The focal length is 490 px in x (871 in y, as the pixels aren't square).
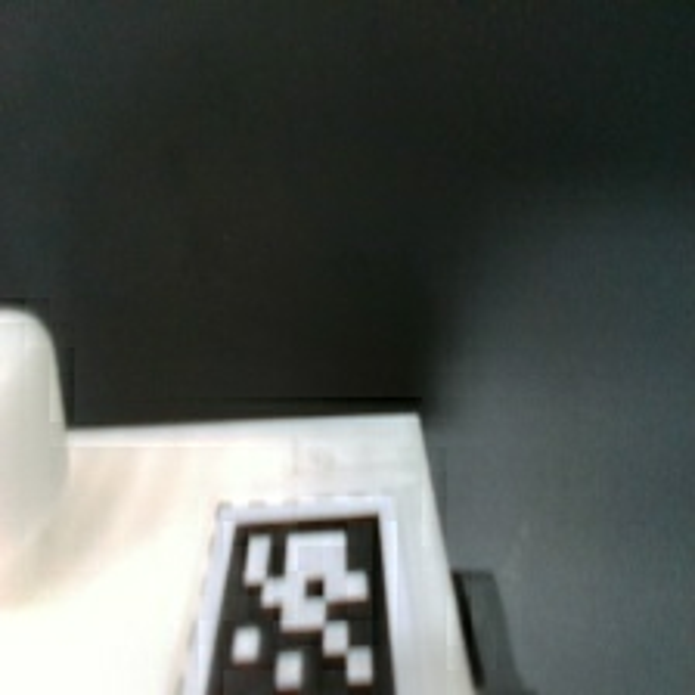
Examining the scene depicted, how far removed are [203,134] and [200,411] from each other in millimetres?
32

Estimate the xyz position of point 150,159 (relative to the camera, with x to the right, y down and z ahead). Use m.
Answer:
(-0.037, -0.019, 0.091)

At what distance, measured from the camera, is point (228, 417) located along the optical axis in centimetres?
10.1

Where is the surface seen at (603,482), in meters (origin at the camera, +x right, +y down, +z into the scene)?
(0.052, 0.016, 0.102)

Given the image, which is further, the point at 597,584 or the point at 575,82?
the point at 597,584

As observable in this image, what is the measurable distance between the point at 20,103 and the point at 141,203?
23mm

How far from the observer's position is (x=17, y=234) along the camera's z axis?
0.10 m

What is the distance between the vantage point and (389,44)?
86 mm

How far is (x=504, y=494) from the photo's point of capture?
103 mm

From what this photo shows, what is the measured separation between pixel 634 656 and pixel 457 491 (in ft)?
0.15

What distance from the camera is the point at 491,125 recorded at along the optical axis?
88 mm

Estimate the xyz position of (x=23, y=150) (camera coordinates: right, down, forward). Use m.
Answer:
(-0.061, -0.020, 0.091)

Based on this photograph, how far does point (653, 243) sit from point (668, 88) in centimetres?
1.6

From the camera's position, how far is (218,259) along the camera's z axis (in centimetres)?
9.5

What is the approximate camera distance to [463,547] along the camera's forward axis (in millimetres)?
106

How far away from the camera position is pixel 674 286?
3.69 inches

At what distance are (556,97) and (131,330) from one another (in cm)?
8.4

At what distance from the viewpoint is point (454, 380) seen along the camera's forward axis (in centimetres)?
9.9
